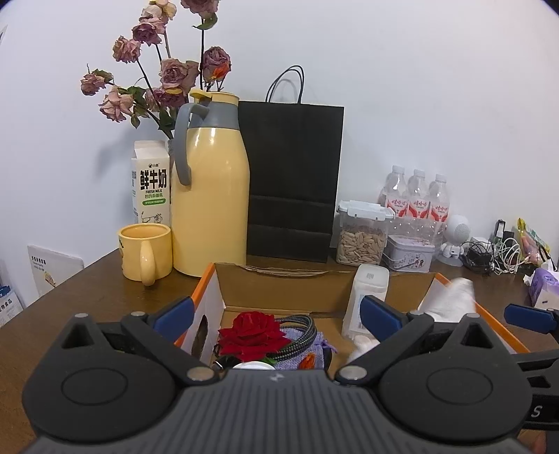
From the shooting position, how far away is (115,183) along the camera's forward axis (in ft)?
2.170

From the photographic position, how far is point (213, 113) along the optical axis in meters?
0.380

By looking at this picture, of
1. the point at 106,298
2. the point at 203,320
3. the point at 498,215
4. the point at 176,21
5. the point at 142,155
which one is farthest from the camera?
the point at 498,215

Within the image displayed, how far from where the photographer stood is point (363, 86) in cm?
54.5

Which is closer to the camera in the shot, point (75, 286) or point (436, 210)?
point (75, 286)

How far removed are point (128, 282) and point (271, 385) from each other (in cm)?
40.8

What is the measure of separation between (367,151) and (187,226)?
1.482ft

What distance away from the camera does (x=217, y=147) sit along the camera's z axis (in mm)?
386

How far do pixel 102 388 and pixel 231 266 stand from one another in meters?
0.280

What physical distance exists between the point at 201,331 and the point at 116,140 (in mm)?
670

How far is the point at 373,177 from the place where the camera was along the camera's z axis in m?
0.608

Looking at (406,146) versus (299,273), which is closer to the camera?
(299,273)

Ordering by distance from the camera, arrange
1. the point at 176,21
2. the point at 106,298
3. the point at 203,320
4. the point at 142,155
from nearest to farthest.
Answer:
1. the point at 203,320
2. the point at 106,298
3. the point at 142,155
4. the point at 176,21

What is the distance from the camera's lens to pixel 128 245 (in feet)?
1.197

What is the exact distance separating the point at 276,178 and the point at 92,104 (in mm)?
660

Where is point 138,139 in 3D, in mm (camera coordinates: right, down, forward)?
(-388, -263, 621)

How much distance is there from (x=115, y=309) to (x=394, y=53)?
805 mm

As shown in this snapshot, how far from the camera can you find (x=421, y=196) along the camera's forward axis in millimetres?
581

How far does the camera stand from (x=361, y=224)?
50.9 centimetres

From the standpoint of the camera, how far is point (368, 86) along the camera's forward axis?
54.4cm

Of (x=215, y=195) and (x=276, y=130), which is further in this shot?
(x=276, y=130)

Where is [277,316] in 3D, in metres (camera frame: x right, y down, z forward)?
(0.000, 0.111, 0.339)

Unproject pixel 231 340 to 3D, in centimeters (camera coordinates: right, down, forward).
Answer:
(-3.9, 9.0, 20.4)
